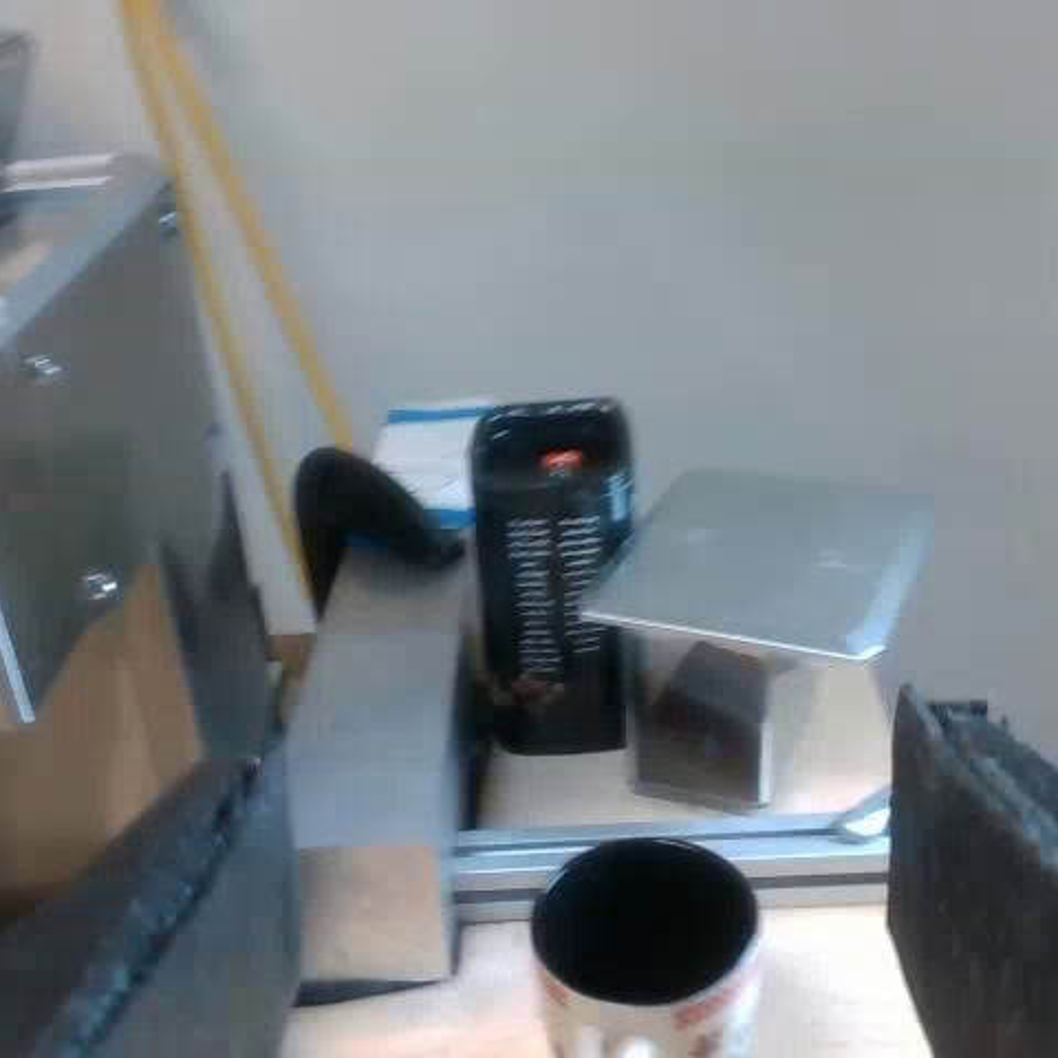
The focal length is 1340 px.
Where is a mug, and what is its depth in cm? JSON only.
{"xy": [646, 948], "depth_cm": 51.5}
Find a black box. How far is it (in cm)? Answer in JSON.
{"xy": [552, 574], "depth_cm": 66.7}
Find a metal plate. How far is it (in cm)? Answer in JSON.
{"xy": [768, 563], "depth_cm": 64.8}
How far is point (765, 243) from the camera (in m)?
1.046
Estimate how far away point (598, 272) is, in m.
1.065
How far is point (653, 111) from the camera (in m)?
1.005
